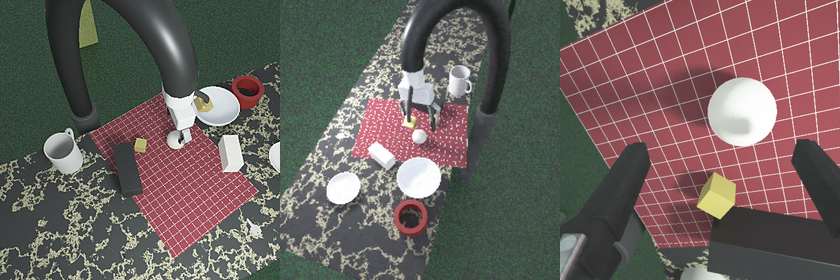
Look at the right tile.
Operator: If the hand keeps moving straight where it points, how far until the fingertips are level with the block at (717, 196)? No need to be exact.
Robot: 5 cm
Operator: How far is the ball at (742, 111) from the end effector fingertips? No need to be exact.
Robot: 4 cm
